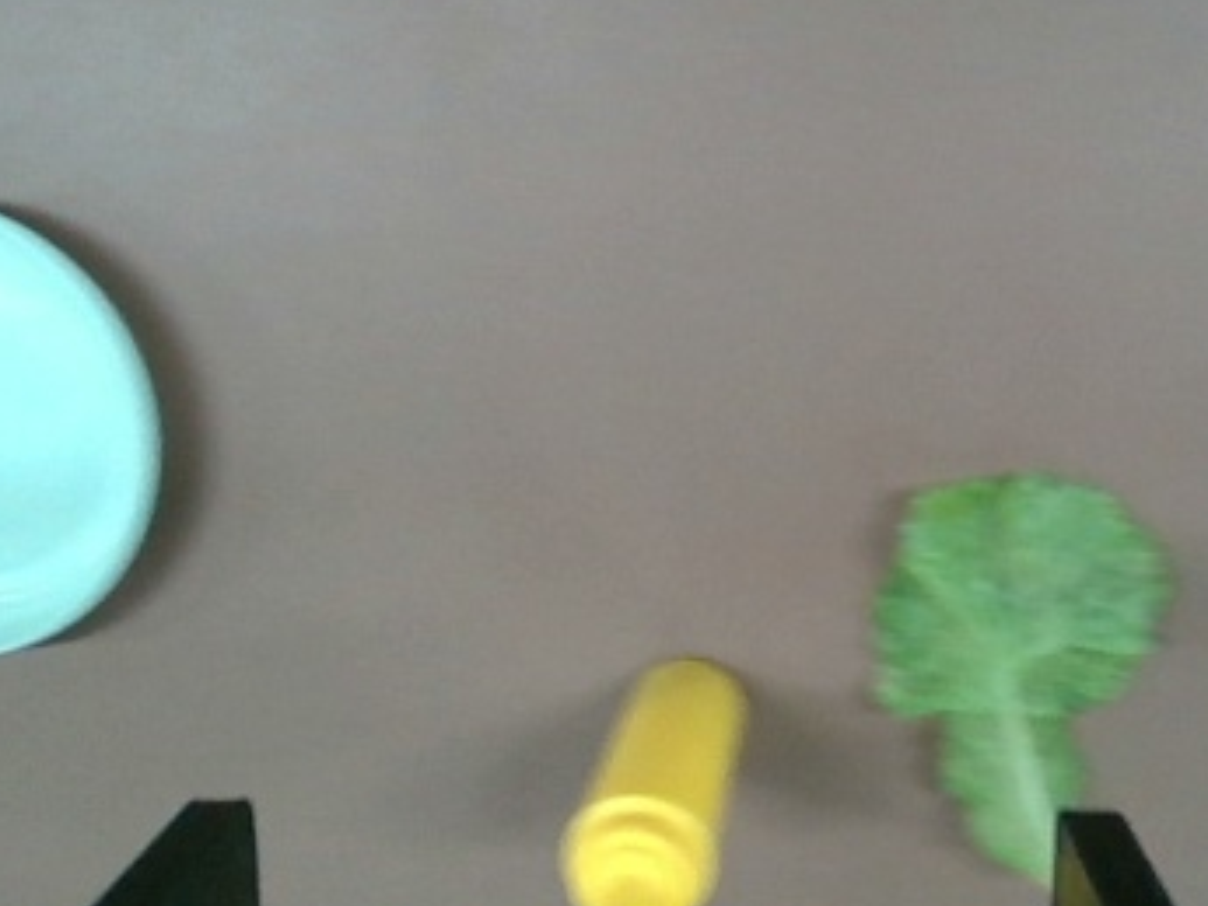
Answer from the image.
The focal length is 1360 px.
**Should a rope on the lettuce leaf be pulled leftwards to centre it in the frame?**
yes

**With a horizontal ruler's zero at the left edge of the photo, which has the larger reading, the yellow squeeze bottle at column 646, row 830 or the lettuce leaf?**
the lettuce leaf

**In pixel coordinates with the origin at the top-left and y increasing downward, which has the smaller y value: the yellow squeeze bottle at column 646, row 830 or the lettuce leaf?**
the lettuce leaf

